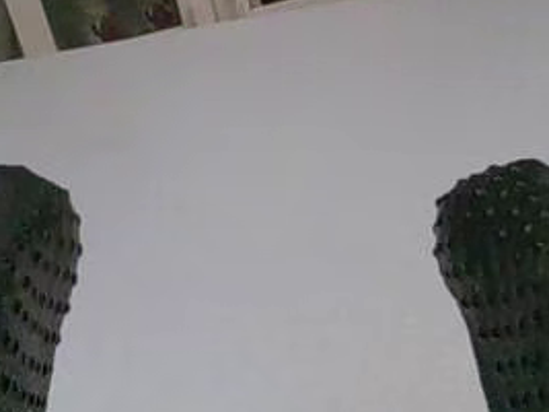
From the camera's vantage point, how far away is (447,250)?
0.352 feet

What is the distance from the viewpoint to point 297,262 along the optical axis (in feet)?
1.009

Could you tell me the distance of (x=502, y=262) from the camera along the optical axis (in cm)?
9.2

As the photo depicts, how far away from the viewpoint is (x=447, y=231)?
0.351 ft

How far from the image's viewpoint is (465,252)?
4.01 inches

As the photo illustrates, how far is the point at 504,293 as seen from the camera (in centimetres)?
9.1

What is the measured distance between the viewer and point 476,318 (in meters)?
0.100

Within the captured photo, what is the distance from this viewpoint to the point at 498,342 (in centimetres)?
9.4
